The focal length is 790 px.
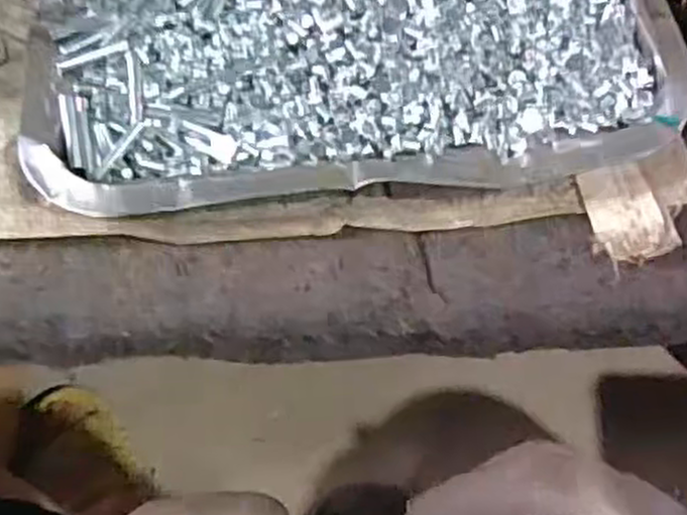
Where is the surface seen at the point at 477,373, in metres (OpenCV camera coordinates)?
(0.145, 0.125, 0.847)

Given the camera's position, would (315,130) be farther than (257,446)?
No

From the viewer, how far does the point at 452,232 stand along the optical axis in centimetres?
30.4

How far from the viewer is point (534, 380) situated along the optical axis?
0.86 meters

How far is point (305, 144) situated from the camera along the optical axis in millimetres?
301

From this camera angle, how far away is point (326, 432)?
2.754 feet

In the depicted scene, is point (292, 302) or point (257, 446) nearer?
point (292, 302)

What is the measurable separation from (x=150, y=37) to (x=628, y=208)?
0.656ft

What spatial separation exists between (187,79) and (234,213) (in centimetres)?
5.6

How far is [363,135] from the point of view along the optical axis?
30.1cm

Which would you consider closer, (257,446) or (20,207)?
(20,207)

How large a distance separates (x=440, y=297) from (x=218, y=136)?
0.11 m

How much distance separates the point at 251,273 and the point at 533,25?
0.478ft

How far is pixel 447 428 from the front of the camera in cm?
85.0

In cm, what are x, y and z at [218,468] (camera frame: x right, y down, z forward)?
(-12.9, 21.9, 83.8)

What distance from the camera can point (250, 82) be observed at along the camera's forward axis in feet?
1.02

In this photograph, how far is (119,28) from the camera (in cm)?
32.4

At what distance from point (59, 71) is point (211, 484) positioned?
61.1cm

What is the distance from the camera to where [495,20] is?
0.30 meters

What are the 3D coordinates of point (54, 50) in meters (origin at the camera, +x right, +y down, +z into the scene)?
(-0.112, -0.081, 0.317)

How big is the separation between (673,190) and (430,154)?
9.6 cm
